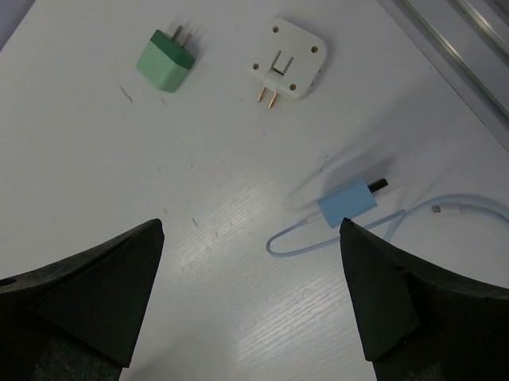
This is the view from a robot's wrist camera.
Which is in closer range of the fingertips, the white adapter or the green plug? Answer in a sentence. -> Out of the white adapter and the green plug, the TCP is closer to the white adapter.
